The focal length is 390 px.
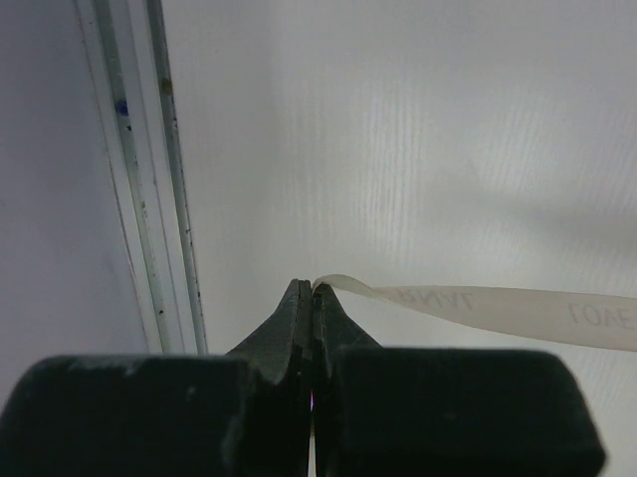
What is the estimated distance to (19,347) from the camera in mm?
182

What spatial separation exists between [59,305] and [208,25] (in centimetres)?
16.6

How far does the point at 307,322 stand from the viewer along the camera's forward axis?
9.9cm

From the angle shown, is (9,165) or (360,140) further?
(360,140)

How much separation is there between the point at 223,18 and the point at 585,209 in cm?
23.9

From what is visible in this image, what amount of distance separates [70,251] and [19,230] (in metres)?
0.039

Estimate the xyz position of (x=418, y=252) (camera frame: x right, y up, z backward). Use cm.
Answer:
(6.4, -0.8, -25.3)

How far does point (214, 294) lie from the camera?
261 mm

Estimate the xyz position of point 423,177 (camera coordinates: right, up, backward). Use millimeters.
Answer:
(61, 37, -230)

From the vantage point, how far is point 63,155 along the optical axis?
8.16 inches

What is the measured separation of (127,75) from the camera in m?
0.212

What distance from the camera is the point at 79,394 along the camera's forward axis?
0.104 ft

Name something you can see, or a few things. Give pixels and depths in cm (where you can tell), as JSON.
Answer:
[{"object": "ribbon", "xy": [498, 309]}, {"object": "metal rail", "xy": [150, 199], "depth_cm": 24.1}]

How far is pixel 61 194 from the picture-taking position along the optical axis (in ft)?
0.679

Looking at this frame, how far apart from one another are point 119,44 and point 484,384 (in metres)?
0.241

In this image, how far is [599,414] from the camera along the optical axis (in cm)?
33.0

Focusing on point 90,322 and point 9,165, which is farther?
point 90,322

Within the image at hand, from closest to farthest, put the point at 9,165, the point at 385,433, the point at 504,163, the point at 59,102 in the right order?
1. the point at 385,433
2. the point at 9,165
3. the point at 59,102
4. the point at 504,163
